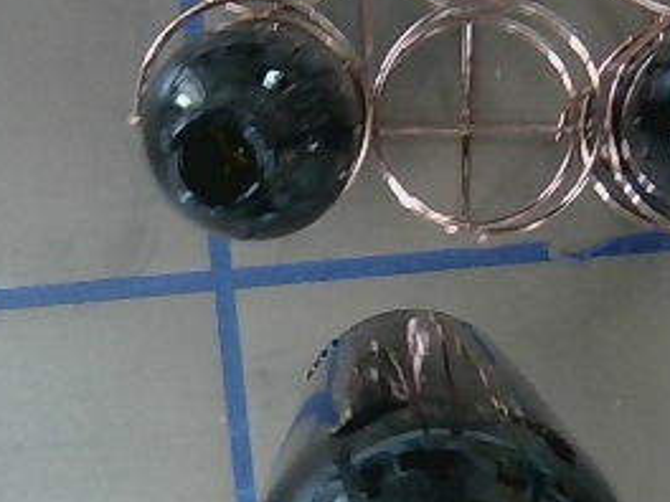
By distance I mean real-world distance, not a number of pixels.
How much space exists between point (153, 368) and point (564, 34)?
245 mm

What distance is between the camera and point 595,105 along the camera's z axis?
19.45 inches

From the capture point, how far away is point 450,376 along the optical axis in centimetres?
24.8

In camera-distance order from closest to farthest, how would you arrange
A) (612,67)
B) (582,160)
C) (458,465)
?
(458,465) → (612,67) → (582,160)

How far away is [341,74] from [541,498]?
9.22 inches

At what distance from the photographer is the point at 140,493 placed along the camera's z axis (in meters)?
0.563

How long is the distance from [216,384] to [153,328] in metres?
0.040

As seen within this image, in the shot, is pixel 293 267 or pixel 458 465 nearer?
pixel 458 465

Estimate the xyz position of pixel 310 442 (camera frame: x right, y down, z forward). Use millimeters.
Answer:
(-5, 36, 221)

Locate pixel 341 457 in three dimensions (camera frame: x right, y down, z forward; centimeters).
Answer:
(0.1, 3.6, 20.4)

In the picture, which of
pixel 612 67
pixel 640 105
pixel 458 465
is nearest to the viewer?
pixel 458 465

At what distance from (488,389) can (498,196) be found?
322 mm

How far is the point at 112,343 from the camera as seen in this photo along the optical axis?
55.9 cm

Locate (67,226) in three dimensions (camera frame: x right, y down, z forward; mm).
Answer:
(-124, -11, 556)

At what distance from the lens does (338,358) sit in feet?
1.025

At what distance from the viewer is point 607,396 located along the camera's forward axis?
55.5cm

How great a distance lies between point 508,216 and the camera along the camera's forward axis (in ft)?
1.782

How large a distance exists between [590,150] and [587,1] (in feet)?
0.239

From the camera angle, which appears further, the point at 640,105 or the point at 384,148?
the point at 384,148

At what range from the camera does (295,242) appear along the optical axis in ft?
1.818

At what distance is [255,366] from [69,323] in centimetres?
8.9

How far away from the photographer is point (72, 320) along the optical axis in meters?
0.559

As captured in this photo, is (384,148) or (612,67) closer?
(612,67)
